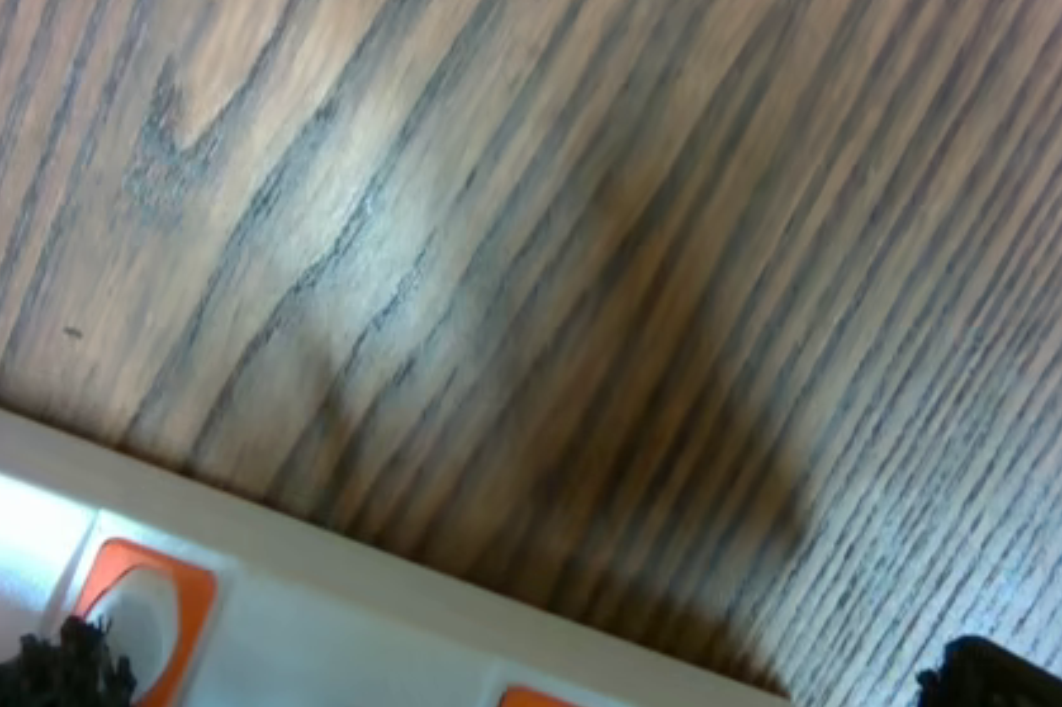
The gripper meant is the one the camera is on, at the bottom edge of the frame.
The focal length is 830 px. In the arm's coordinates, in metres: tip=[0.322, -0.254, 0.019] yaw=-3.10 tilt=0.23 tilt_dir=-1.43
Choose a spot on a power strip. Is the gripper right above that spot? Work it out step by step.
Power strip: at (376, 698)
Going straight down, the gripper lands at: (543, 582)
Gap right in the picture ≈ -0.020 m
Gap up in the picture ≈ -0.007 m
Picture right, in the arm's axes = (cos(yaw), sin(yaw)) = (cos(-3.10), sin(-3.10)) = (-0.999, -0.042)
Picture up, in the arm's axes = (-sin(yaw), cos(yaw)) = (0.042, -0.999)
Move = gap right × picture right + gap up × picture up = -0.020 × (-0.999, -0.042) + (-0.007) × (0.042, -0.999) = (0.020, 0.008) m
New position = tip + move = (0.322, -0.254) + (0.020, 0.008) = (0.342, -0.246) m
Distance to move = √(0.020² + 0.008²) = 0.022 m
Lined up (within 0.02 m)? 0.022 ≥ 0.02, so no
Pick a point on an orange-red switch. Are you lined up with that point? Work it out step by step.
Orange-red switch: at (133, 571)
Going straight down, the gripper lands at: (543, 582)
Gap right in the picture ≈ -0.051 m
Gap up in the picture ≈ 0.008 m
Picture right, in the arm's axes = (cos(yaw), sin(yaw)) = (cos(-3.10), sin(-3.10)) = (-0.999, -0.042)
Picture up, in the arm's axes = (-sin(yaw), cos(yaw)) = (0.042, -0.999)
Move = gap right × picture right + gap up × picture up = -0.051 × (-0.999, -0.042) + 0.008 × (0.042, -0.999) = (0.051, -0.006) m
New position = tip + move = (0.322, -0.254) + (0.051, -0.006) = (0.373, -0.260) m
Distance to move = √(0.051² + (-0.006)²) = 0.051 m
Lined up (within 0.02 m)? 0.051 ≥ 0.02, so no
